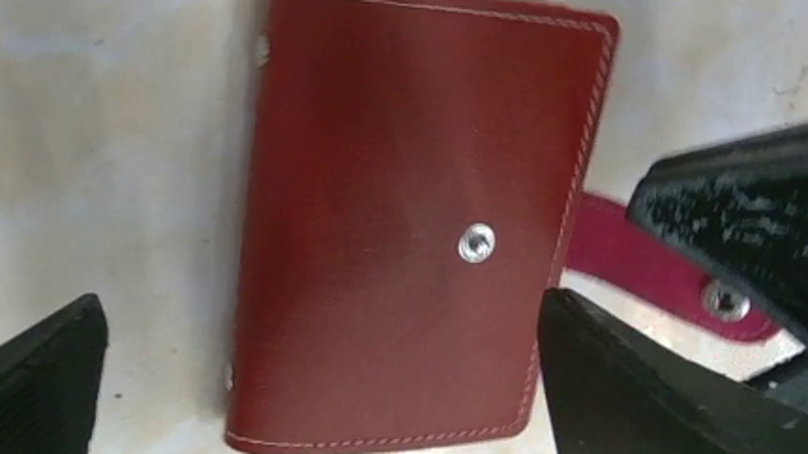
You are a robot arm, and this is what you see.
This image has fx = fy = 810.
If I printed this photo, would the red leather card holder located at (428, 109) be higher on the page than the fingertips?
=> Yes.
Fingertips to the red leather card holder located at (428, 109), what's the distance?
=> About 1.9 in straight-line.
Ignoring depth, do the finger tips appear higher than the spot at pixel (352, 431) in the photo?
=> Yes.
